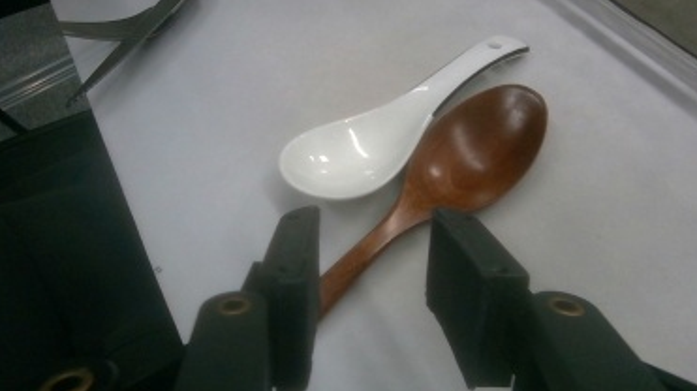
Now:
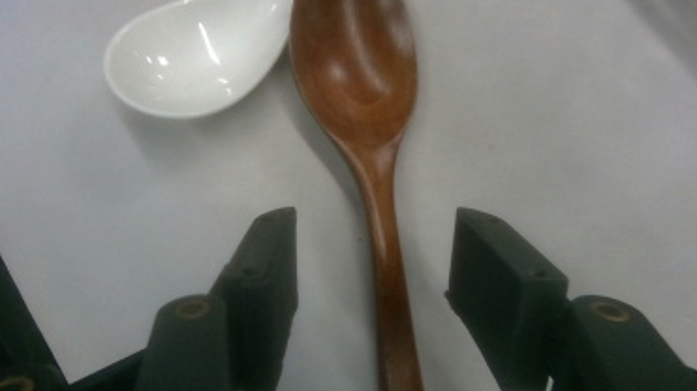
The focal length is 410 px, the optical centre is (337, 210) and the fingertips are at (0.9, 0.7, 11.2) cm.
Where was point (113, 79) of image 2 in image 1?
[285, 169]
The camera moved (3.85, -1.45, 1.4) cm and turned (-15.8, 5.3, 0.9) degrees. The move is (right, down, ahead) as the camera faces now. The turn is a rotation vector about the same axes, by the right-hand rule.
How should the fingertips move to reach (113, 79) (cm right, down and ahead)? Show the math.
Match in image 1: (285, 169)
Lens distortion: small
With the camera's turn undone = (285, 169) rotated by (15.8, -5.3, -0.9) degrees = (239, 48)
Disparity in x = 239 - 113 = 126 px
Pixels from centre = 239 - 337 = -98 px
Depth = (focal length · move right - pixels from centre · move ahead) / disparity = (410 · 3.85 - (-98) · 1.4) / 126 = (1578.5 - (-137.2)) / 126 = 1715.7 / 126 = 13.6 cm
Right of the camera = (x - centre x) · depth / focal length = (113 - 337) · 13.6 / 410 = -7.4 cm
Down from the camera = (y - centre y) · depth / focal length = (79 - 210) · 13.6 / 410 = -4.3 cm
From the fingertips = (right, down, depth) - fingertips = (-7.4, -4.3, 13.6) - (0.9, 0.7, 11.2) = (-8.3, -5.0, 2.4) cm
If I closed now, would that point be between the fingertips? no
